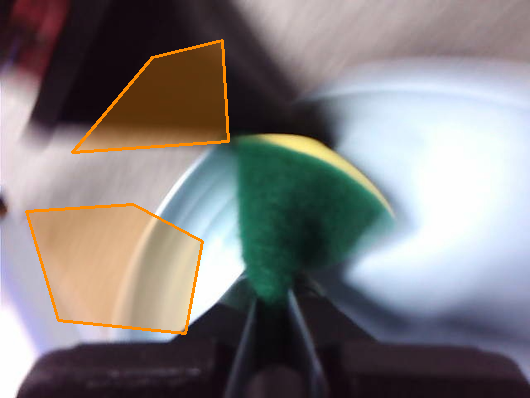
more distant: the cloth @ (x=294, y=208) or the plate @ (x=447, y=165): The plate.
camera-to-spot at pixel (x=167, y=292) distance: 8.8in.
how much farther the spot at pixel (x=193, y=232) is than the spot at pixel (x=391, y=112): 1.4in.
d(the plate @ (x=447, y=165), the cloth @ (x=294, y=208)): 3.7in.
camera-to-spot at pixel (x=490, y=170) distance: 6.9in.
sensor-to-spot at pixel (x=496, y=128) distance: 6.9in.
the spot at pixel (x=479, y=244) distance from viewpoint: 6.9in.
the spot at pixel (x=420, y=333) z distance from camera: 7.2in.
